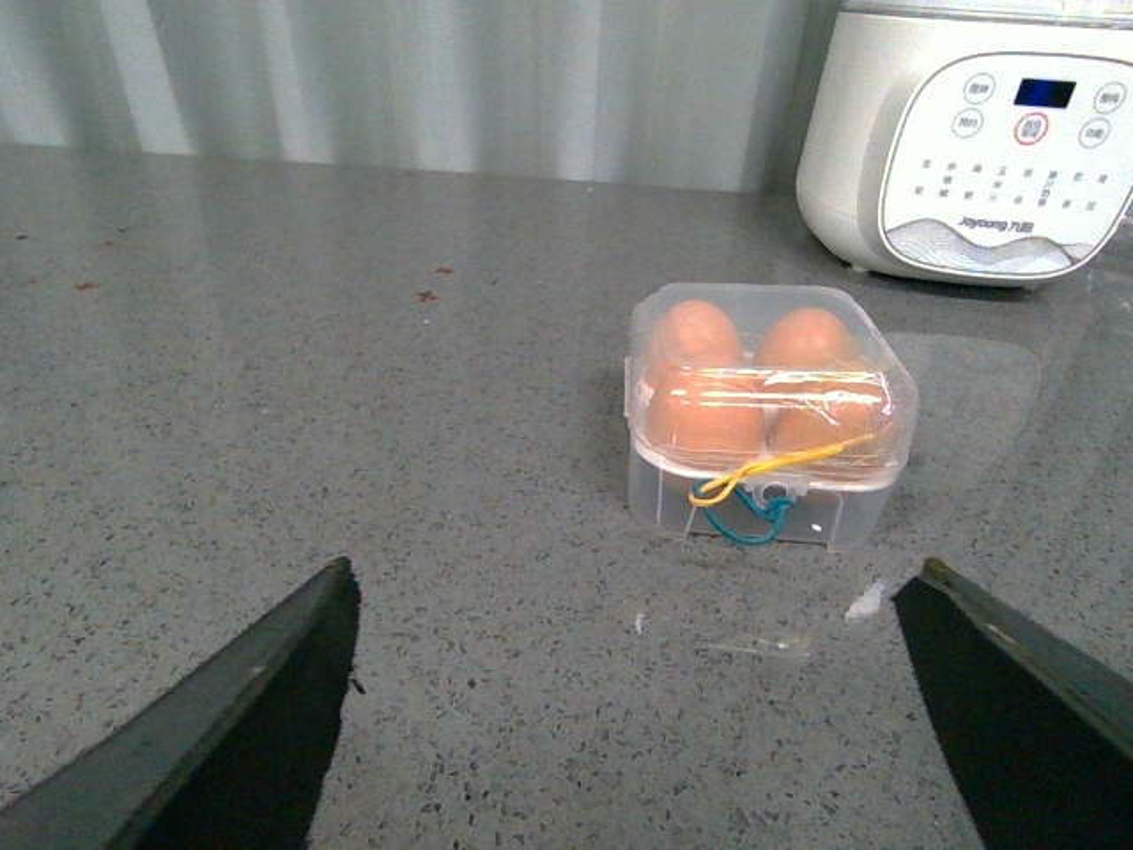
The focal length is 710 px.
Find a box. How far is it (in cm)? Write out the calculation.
Location: (772, 402)
Edges: (625, 409), (913, 422)
Size in pixels = sqrt((913 - 625)**2 + (422 - 409)**2) = 288 px
Real size ~ 9.8 cm
Distance from the camera = focal length * real size / size in pixels = 710 * 9.8 / 288 = 24.2 cm
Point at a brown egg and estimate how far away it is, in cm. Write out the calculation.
Location: (705, 415)
Edges: (649, 412), (763, 424)
Size in pixels = sqrt((763 - 649)**2 + (424 - 412)**2) = 115 px
Real size ~ 3.9 cm
Distance from the camera = focal length * real size / size in pixels = 710 * 3.9 / 115 = 24.1 cm
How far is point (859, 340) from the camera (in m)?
0.273
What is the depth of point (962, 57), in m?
0.407
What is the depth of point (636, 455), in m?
0.256
